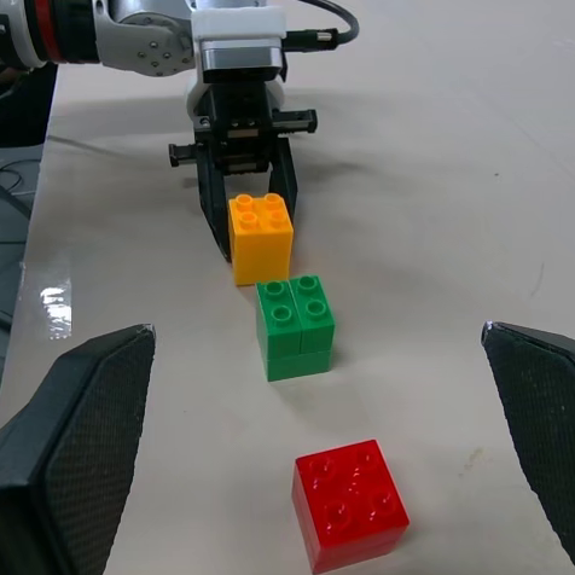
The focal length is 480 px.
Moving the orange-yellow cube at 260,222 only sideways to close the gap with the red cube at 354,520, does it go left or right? right
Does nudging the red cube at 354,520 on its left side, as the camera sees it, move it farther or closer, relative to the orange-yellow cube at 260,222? farther
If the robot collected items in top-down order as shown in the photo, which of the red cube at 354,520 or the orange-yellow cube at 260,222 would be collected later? the red cube
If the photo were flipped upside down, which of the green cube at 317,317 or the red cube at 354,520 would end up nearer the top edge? the red cube
